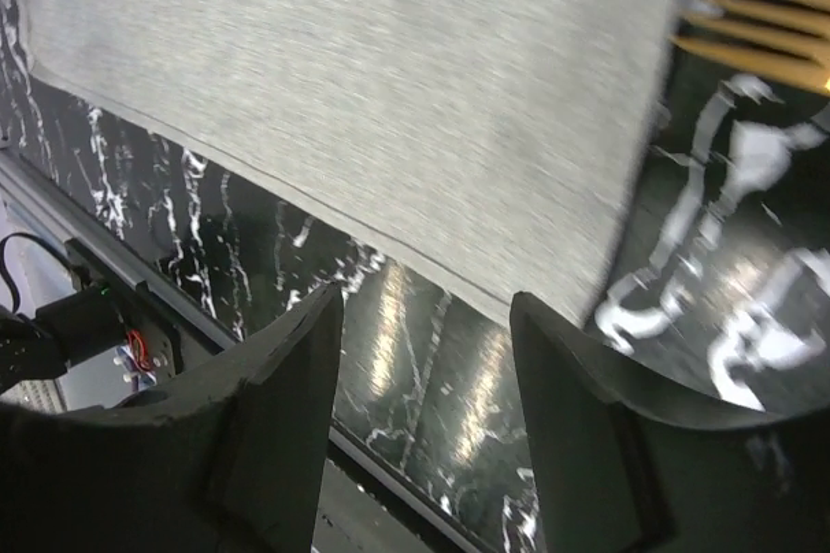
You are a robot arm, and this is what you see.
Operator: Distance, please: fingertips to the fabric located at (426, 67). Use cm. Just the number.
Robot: 10.6
